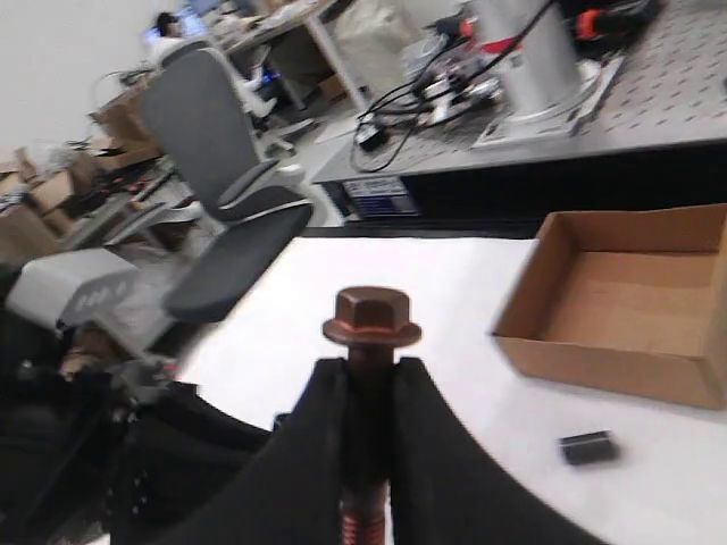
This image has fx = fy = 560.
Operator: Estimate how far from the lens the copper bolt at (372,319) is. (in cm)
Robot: Around 10.6 centimetres
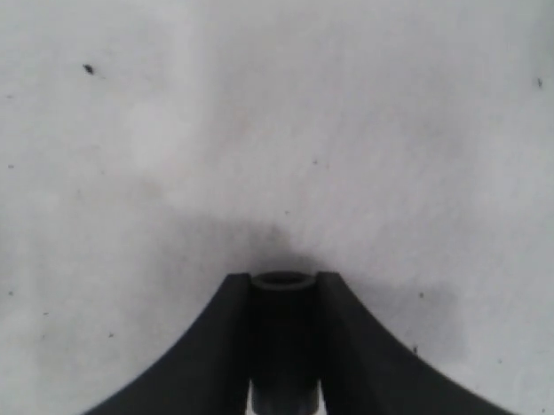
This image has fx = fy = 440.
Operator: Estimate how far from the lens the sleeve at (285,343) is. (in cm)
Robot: Around 10.6 centimetres
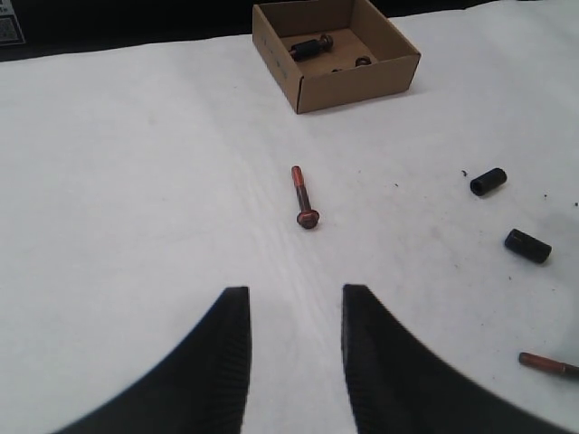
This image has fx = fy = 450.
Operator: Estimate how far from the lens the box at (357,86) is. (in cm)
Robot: Around 49.6 centimetres
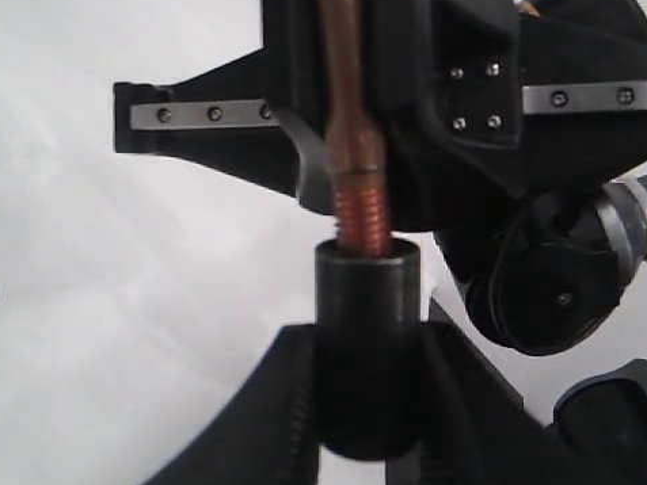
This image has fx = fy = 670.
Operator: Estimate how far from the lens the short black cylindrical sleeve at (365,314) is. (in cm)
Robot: Around 10.6 centimetres
